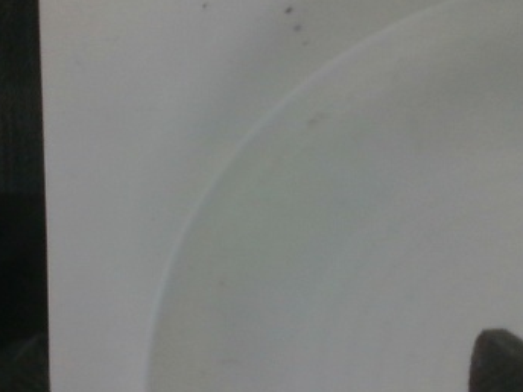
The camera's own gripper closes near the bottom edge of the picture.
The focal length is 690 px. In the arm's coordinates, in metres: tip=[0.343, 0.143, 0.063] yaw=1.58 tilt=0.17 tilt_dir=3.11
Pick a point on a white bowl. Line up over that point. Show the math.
White bowl: at (464, 198)
Going straight down, the gripper lands at: (255, 290)
Offset right in the picture: about 0.050 m
Offset up in the picture: about 0.021 m
Picture right, in the arm's axes = (cos(yaw), sin(yaw)) = (cos(1.58), sin(1.58)) = (-0.009, 1.000)
Picture up, in the arm's axes = (-sin(yaw), cos(yaw)) = (-1.000, -0.009)
Move = offset right * picture right + offset up * picture up = 0.050 * (-0.009, 1.000) + 0.021 * (-1.000, -0.009) = (-0.021, 0.050) m
New position = tip + move = (0.343, 0.143) + (-0.021, 0.050) = (0.322, 0.193) m
Length of the move = sqrt((-0.021)^2 + 0.050^2) = 0.054 m
Lined up already (within 0.02 m)? 0.054 >= 0.02, so no
